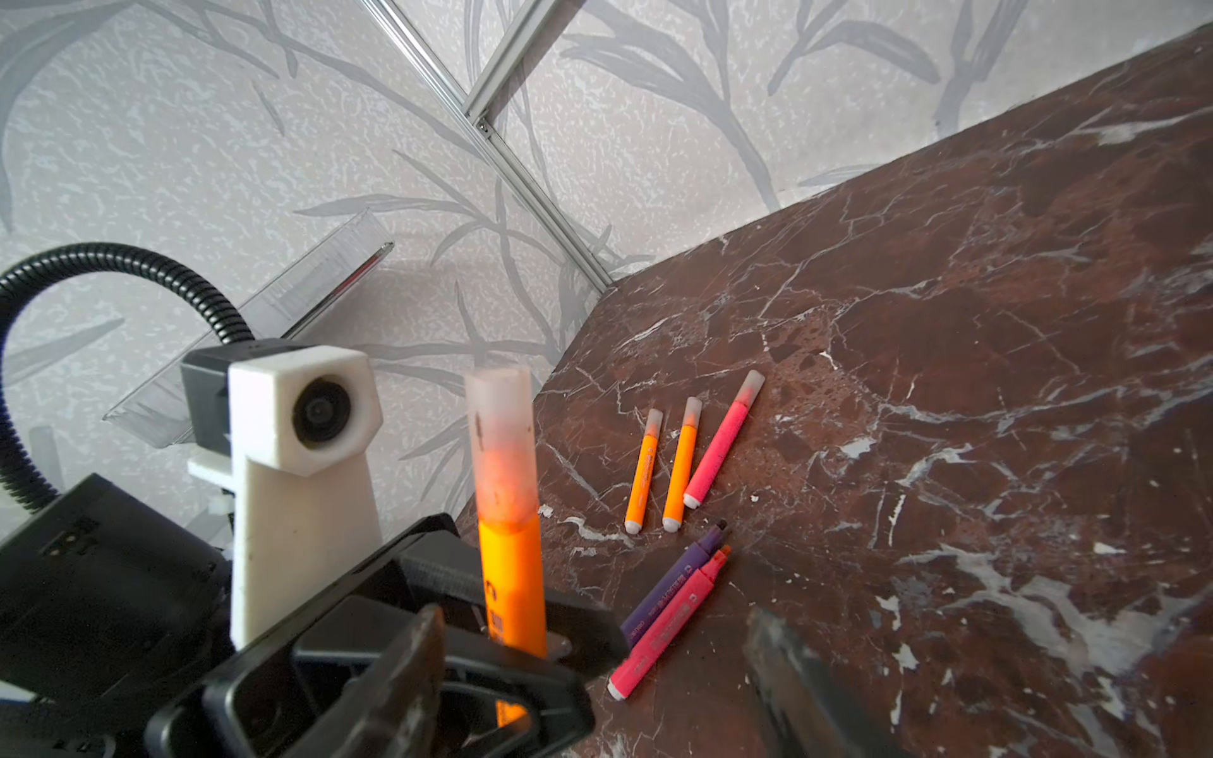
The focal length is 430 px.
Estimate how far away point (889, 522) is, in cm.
25.2
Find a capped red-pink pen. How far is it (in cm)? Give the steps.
Pixel: (718, 446)
Edges: (688, 507), (758, 372)
Size in pixels = sqrt((758 - 688)^2 + (507 - 372)^2) = 152 px
Real size: about 13.4 cm
Depth = focal length * real size / size in pixels = 430 * 13.4 / 152 = 37.9 cm
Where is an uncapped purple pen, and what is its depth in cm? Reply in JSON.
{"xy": [676, 577], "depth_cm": 31.3}
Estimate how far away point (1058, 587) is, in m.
0.19
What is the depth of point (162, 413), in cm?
45.6
